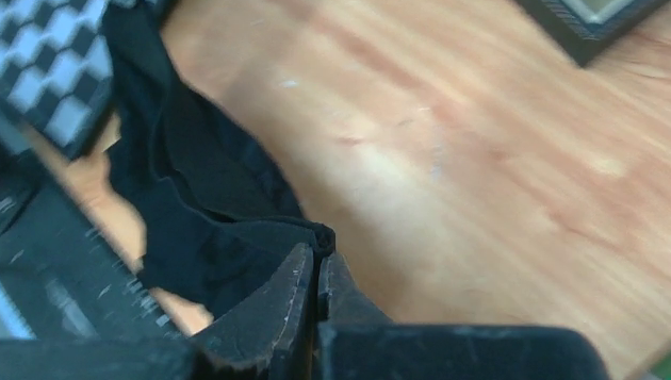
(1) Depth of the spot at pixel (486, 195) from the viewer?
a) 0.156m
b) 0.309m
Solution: b
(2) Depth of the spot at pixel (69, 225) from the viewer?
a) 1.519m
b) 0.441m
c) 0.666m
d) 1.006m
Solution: b
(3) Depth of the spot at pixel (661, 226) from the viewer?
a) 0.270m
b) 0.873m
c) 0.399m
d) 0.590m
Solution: a
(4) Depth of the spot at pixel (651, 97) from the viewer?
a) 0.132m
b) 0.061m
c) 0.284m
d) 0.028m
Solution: c
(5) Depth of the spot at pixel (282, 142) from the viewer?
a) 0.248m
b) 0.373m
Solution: b
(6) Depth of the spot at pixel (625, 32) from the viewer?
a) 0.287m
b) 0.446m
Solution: a
